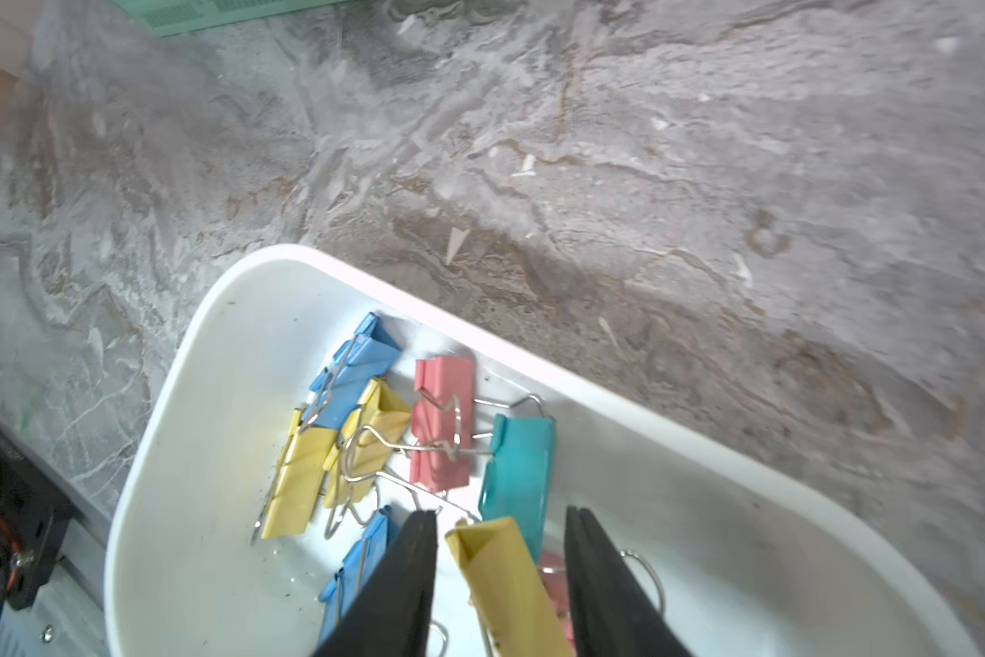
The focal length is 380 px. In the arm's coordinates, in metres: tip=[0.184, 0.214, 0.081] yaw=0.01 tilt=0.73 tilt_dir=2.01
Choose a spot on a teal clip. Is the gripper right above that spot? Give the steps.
Teal clip: at (520, 472)
Spot straight below the gripper: (507, 529)
Gap right in the picture: about -0.013 m, ignoring height (the point only appears right of the landing spot because of the viewpoint)
Gap up in the picture: about 0.002 m
Picture right, in the arm's axes = (cos(yaw), sin(yaw)) = (cos(0.01), sin(0.01)) = (1.000, 0.010)
Picture up, in the arm's axes = (-sin(yaw), cos(yaw)) = (-0.010, 1.000)
Move = gap right * picture right + gap up * picture up = -0.013 * (1.000, 0.010) + 0.002 * (-0.010, 1.000) = (-0.013, 0.002) m
Goal = tip + move = (0.184, 0.214) + (-0.013, 0.002) = (0.171, 0.216) m
Length of the move = sqrt((-0.013)^2 + 0.002^2) = 0.013 m
Lined up (within 0.02 m)? 0.013 < 0.02, so yes
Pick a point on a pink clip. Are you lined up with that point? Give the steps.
Pink clip: at (443, 418)
Spot straight below the gripper: (507, 529)
Gap right in the picture: about -0.045 m
Gap up in the picture: about 0.021 m
Picture right, in the arm's axes = (cos(yaw), sin(yaw)) = (cos(0.01), sin(0.01)) = (1.000, 0.010)
Picture up, in the arm's axes = (-sin(yaw), cos(yaw)) = (-0.010, 1.000)
Move = gap right * picture right + gap up * picture up = -0.045 * (1.000, 0.010) + 0.021 * (-0.010, 1.000) = (-0.045, 0.021) m
Goal = tip + move = (0.184, 0.214) + (-0.045, 0.021) = (0.139, 0.235) m
Length of the move = sqrt((-0.045)^2 + 0.021^2) = 0.050 m
Lined up (within 0.02 m)? 0.050 >= 0.02, so no
